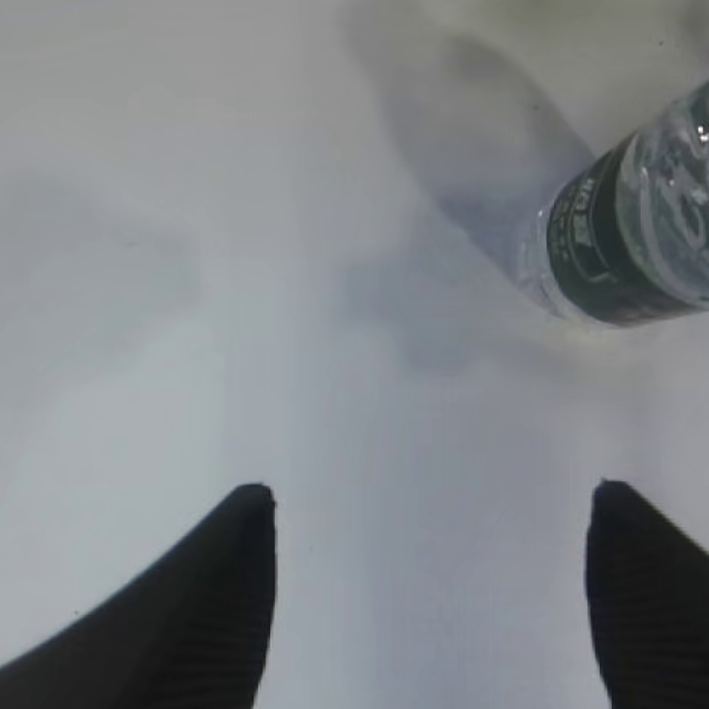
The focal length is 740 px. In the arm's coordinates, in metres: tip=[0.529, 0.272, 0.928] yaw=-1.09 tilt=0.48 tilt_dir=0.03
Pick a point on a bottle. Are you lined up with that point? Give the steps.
Bottle: pixel (693, 198)
Where the gripper would land: (333, 454)
Offset right in the image ≈ 0.074 m
Offset up in the image ≈ 0.071 m
Image right, in the arm's axes = (cos(yaw), sin(yaw)) = (cos(-1.09), sin(-1.09)) = (0.462, -0.887)
Image up, in the arm's axes = (-sin(yaw), cos(yaw)) = (0.887, 0.462)
Move = offset right × image right + offset up × image up = 0.074 × (0.462, -0.887) + 0.071 × (0.887, 0.462) = (0.097, -0.033) m
Target = tip + move = (0.529, 0.272) + (0.097, -0.033) = (0.626, 0.239) m
Distance to move = √(0.097² + (-0.033)²) = 0.102 m
Lined up (within 0.02 m)? 0.102 ≥ 0.02, so no
